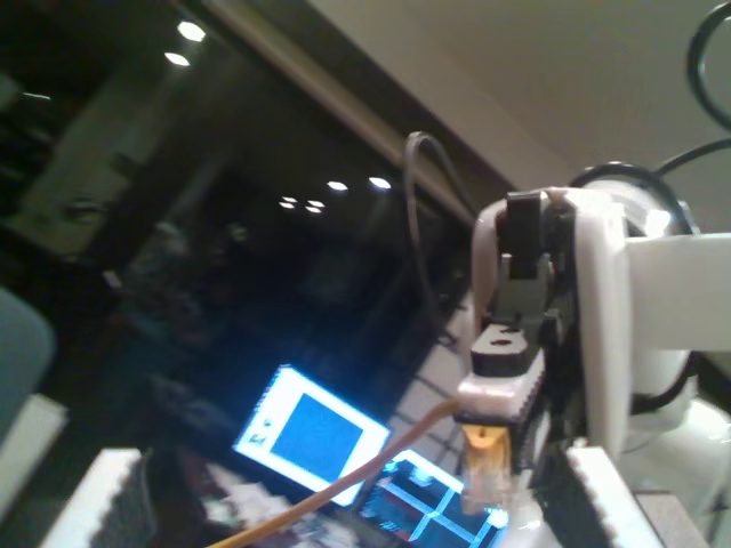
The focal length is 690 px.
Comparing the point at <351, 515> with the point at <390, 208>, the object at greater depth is the point at <390, 208>.
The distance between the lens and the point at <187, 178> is 9.5ft.
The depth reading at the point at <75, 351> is 9.0ft.
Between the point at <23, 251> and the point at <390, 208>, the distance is 5.1ft.
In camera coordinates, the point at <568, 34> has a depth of 7.4ft.
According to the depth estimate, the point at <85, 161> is 9.1ft from the camera.
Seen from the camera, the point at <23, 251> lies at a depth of 8.8ft.
